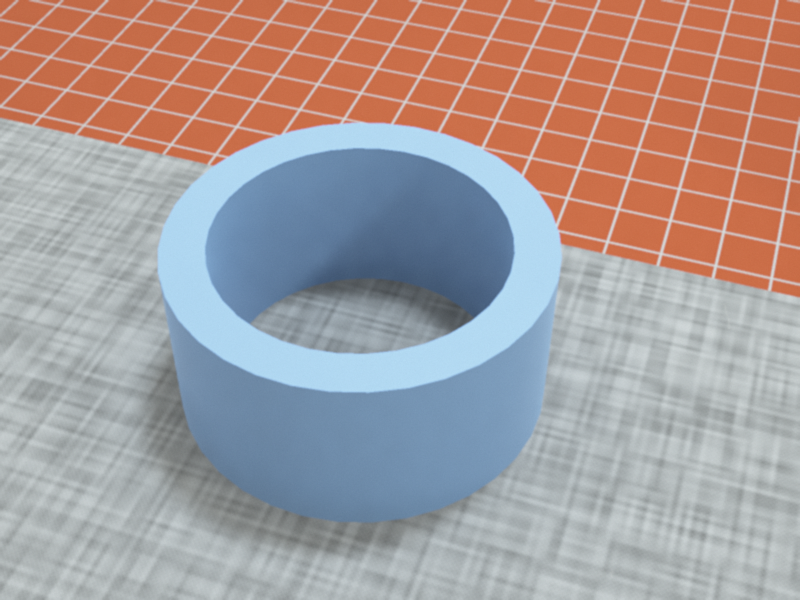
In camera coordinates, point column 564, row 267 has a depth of 36.0 cm.
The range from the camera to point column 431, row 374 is 26.4 cm.
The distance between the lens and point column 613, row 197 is 133.7 cm.
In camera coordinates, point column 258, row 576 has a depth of 28.2 cm.
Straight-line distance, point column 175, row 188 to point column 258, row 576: 15.0 cm.
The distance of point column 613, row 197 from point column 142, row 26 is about 67.8 cm.
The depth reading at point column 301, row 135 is 32.6 cm.
